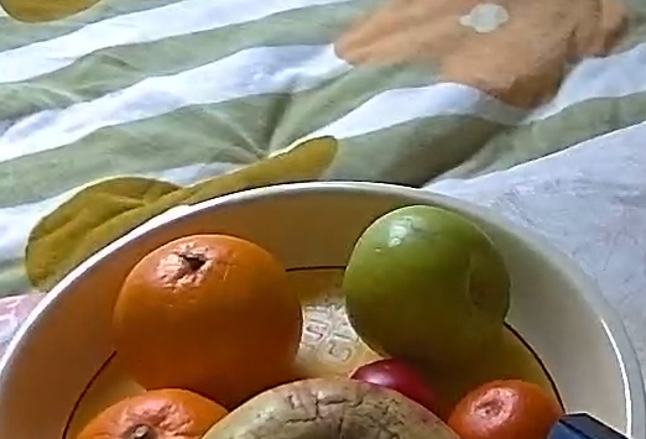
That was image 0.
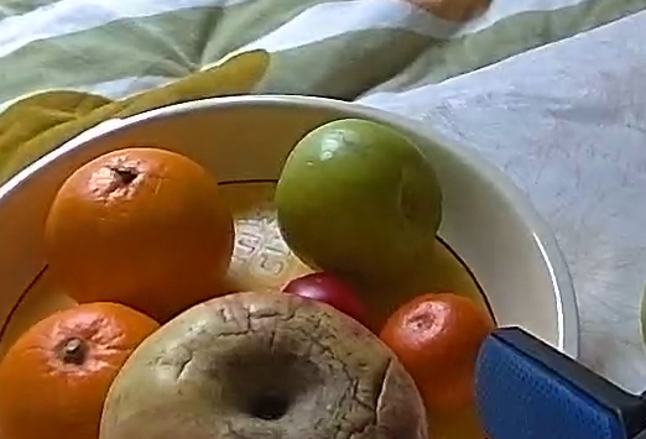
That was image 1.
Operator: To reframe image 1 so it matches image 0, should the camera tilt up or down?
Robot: Up.
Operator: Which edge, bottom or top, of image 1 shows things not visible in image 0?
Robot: Bottom.
